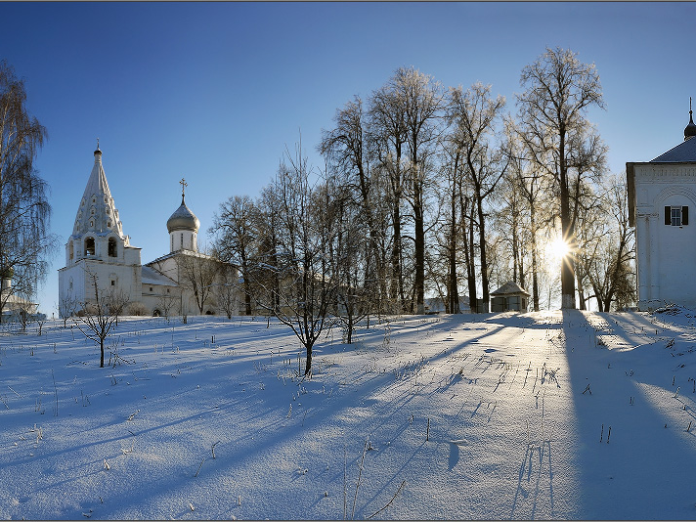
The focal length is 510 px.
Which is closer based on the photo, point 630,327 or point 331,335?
point 331,335

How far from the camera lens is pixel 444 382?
22.8 ft

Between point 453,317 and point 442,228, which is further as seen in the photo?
point 442,228

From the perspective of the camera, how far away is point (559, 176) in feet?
79.4

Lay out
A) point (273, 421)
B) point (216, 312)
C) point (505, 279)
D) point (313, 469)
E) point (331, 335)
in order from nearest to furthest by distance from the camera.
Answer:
point (313, 469)
point (273, 421)
point (331, 335)
point (505, 279)
point (216, 312)

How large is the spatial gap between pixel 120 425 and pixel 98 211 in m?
39.0

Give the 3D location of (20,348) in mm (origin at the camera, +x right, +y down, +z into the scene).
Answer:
(-6337, 1693, 9408)

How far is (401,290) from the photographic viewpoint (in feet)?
71.3

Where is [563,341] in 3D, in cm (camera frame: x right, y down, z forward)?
(496, 187, 1242)

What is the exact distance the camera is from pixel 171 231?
5147 centimetres

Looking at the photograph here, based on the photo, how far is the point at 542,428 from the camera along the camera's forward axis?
5.11m

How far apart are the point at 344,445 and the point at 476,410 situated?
1776 millimetres

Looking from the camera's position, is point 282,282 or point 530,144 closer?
point 282,282

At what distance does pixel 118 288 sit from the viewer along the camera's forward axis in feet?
135

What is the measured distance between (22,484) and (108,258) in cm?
4025

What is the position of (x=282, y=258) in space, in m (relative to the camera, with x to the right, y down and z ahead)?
(-2.09, -0.08, 16.00)

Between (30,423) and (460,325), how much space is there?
45.8ft

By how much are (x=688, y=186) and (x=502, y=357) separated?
21845mm

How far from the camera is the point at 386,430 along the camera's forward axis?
16.0 ft

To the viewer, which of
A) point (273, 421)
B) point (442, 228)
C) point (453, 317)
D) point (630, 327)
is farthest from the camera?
point (442, 228)

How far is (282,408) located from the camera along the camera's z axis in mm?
5562

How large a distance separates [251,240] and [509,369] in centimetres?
2340

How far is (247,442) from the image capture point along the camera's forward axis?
14.6ft
